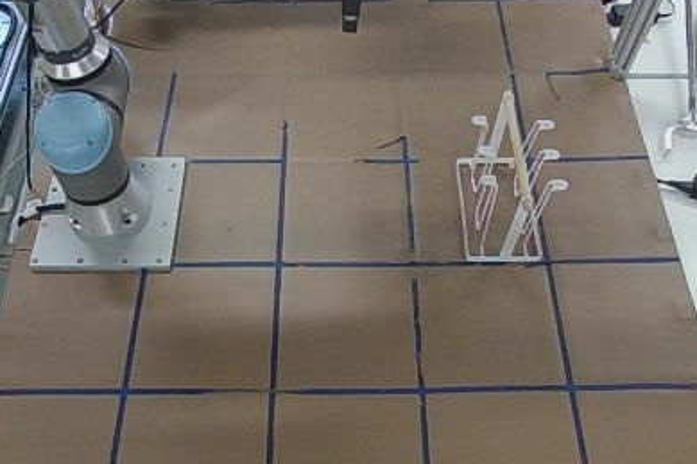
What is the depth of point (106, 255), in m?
1.180
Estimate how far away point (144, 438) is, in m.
1.027
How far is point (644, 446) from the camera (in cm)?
100.9
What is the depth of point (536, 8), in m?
1.514
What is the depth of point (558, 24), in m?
1.491
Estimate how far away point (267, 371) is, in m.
1.079
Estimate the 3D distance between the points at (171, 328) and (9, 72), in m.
1.775
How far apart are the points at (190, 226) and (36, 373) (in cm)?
36.4
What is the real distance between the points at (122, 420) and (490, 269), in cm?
66.6
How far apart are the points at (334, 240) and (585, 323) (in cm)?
45.7
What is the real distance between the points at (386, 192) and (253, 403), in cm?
47.9
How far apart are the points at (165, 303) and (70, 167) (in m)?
0.268
